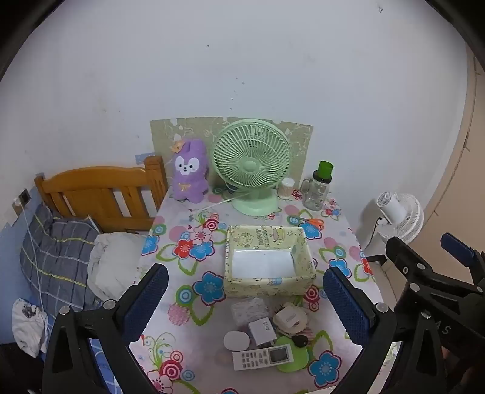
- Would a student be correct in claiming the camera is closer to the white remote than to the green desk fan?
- Yes
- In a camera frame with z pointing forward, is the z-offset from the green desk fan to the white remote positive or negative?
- Negative
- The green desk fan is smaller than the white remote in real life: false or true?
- False
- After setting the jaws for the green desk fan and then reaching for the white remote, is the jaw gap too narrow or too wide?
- Too wide
